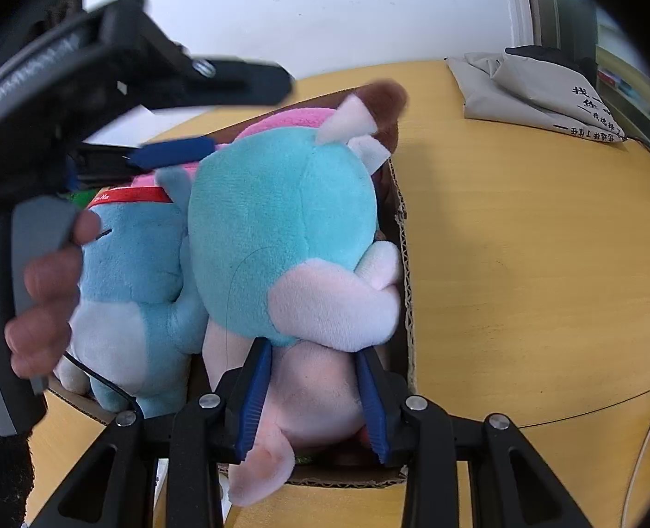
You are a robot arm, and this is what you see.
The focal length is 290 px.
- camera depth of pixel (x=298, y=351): 0.106 metres
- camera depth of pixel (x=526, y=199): 0.231 metres
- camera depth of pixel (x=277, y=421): 0.099 metres
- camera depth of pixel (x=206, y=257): 0.121 metres
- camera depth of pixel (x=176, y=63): 0.058 metres
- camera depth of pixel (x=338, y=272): 0.111 metres
